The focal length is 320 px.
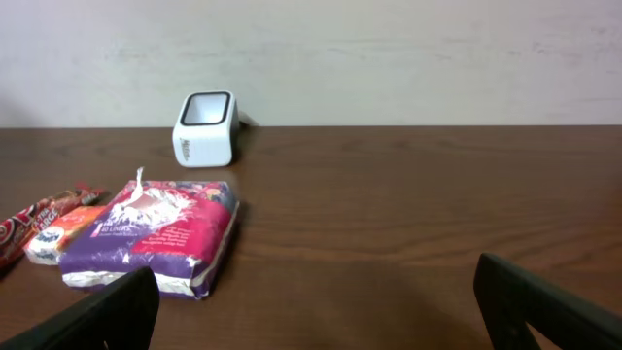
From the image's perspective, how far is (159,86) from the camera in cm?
60.6

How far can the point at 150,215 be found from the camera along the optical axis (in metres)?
0.298

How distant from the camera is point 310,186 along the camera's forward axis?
43.9 centimetres

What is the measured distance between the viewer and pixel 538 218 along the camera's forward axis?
1.188 ft

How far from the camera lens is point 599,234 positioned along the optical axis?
1.101ft

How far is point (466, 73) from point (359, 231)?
0.362m

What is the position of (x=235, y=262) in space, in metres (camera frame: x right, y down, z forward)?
(-0.074, 0.091, 0.323)

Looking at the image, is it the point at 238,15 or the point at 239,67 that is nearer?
the point at 238,15

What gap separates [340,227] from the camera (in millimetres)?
361

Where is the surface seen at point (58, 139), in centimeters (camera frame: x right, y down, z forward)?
(-49.2, -6.8, 61.6)

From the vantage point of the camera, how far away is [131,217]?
0.296 meters

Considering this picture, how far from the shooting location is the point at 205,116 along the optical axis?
49.2 centimetres

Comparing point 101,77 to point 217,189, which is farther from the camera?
point 101,77

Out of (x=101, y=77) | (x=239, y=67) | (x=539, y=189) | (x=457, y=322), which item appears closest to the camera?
(x=457, y=322)

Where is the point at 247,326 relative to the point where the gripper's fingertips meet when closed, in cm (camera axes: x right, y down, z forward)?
(-5.1, 9.3, 16.8)

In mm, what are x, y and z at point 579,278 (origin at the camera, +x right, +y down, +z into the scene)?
(251, 97, 289)

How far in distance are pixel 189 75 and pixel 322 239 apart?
0.426 m

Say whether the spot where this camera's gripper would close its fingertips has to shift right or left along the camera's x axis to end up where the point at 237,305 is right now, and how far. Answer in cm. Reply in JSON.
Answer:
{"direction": "left", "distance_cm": 6.3}

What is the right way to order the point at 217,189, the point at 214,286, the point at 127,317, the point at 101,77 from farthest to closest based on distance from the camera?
the point at 101,77
the point at 217,189
the point at 214,286
the point at 127,317

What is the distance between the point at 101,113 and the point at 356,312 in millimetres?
655

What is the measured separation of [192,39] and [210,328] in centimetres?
48.2

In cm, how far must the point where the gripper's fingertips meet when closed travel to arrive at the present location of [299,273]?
22.2

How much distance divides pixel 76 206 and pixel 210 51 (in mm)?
330

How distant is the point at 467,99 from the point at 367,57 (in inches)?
7.60

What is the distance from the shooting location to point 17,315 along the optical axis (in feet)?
0.921

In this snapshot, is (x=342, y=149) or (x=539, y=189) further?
(x=342, y=149)

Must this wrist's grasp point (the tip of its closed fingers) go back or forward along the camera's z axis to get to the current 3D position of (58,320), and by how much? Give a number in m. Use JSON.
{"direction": "back", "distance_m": 0.032}
